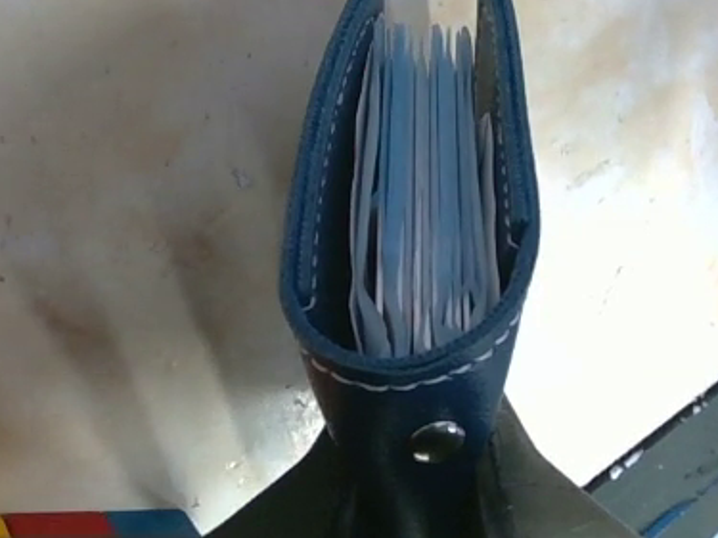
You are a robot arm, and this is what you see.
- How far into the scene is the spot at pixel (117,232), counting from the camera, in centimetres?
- 14.1 centimetres
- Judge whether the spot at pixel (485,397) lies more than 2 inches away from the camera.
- Yes
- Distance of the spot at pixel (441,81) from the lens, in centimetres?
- 11.2 centimetres
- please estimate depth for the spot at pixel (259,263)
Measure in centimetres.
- 16.1 centimetres
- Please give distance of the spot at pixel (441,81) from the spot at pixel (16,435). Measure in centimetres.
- 9.6 centimetres
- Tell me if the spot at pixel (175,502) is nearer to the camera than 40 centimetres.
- Yes
